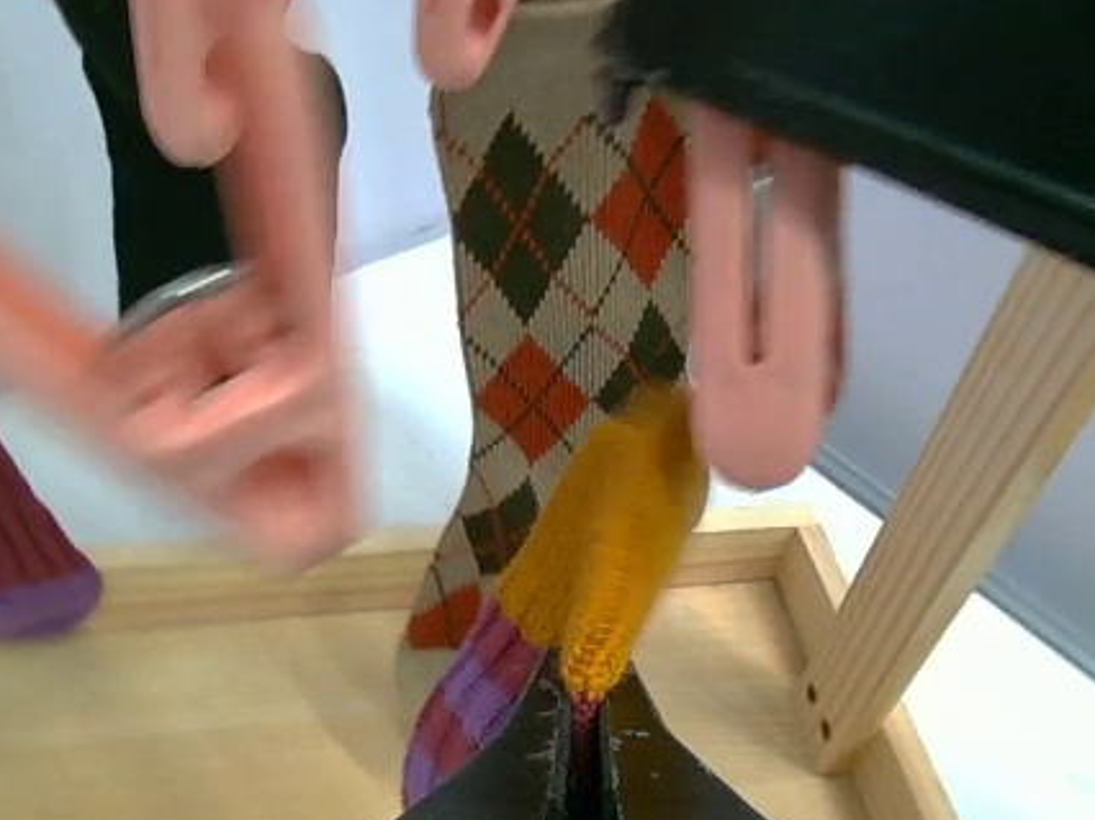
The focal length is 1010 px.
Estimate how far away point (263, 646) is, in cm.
50.0
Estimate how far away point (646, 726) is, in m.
0.11
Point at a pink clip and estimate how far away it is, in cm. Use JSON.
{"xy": [762, 327], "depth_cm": 10.2}
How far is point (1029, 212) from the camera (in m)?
0.08
